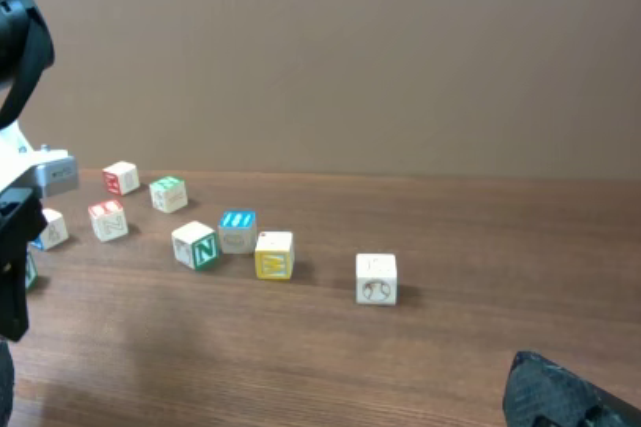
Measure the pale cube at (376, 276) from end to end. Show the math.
Actual size ~ 3.8 cm
Edge pixels: (376, 254), (376, 303)
Size in the image = 303 - 254 = 49 px
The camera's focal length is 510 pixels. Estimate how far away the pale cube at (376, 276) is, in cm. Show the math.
Depth = focal length * actual size / size in the image = 510 * 3.8 / 49 = 39.6 cm
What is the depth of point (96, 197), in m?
0.633
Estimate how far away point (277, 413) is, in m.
0.314
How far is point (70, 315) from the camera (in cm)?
42.1
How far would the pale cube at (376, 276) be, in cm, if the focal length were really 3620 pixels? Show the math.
Depth = focal length * actual size / size in the image = 3620 * 3.8 / 49 = 280.7 cm
